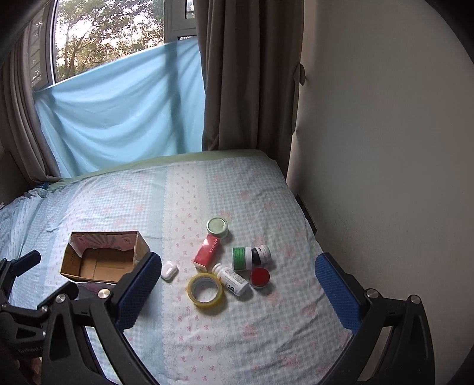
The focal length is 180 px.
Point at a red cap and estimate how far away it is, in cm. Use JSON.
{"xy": [260, 277], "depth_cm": 45.3}
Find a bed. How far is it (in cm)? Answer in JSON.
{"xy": [190, 189], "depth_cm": 72.0}
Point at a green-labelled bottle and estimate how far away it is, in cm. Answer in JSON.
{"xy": [250, 257], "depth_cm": 47.2}
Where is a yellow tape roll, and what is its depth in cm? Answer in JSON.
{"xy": [205, 289], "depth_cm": 46.3}
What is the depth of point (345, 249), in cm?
59.2
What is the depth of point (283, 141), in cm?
89.7
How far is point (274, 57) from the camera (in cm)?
61.8
